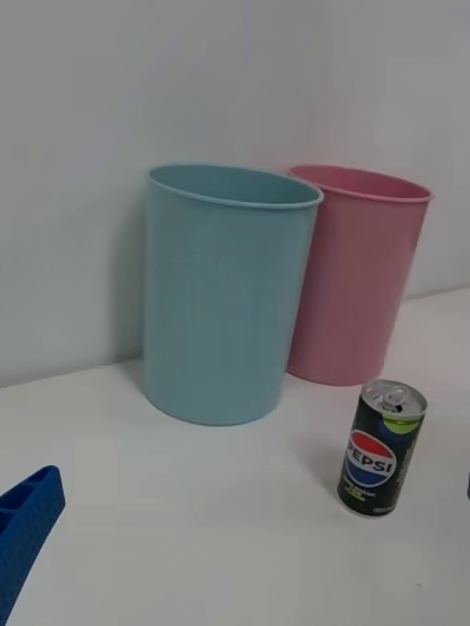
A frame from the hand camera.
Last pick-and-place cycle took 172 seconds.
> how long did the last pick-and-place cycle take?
The last cycle took 172 seconds.
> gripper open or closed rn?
The gripper is open, with its blue fingers far apart at the edges.
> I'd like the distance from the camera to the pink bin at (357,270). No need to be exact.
Maybe 55 cm.
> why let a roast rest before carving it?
Resting lets the juices redistribute so the meat stays moist when cut.
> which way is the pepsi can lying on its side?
It isn't, it's standing upright.
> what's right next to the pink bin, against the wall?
The light blue bin.
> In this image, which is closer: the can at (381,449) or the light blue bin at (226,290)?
The can is closer.
